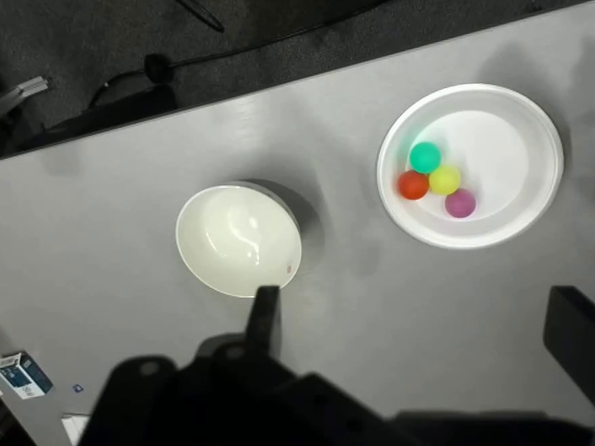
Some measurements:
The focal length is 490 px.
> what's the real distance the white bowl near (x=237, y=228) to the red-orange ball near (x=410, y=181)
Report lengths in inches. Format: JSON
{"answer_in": 10.4}
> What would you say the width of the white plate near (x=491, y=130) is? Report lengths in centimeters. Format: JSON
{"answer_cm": 22.3}
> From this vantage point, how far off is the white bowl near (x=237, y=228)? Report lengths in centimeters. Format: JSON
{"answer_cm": 73.0}
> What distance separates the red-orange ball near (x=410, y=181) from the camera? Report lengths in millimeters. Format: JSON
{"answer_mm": 629}
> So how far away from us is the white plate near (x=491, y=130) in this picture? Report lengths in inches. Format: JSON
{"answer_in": 24.2}
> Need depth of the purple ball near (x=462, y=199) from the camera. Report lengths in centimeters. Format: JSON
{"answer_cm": 63.3}
